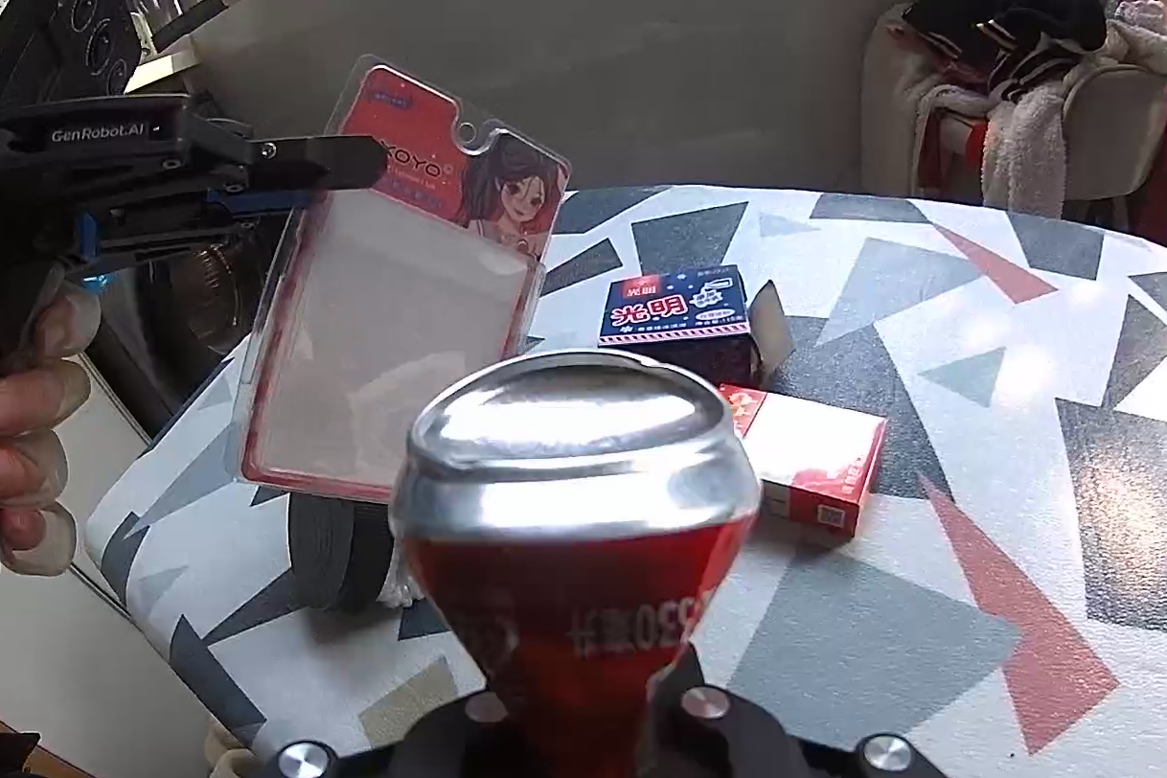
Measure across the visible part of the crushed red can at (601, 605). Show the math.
Physical size ~ 3.8 cm
Edge pixels: (477, 662), (740, 543)
Size in the image = sqrt((740 - 477)**2 + (662 - 543)**2) = 289 px
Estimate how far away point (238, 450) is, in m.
0.173
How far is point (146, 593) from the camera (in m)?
0.327
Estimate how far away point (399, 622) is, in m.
0.267
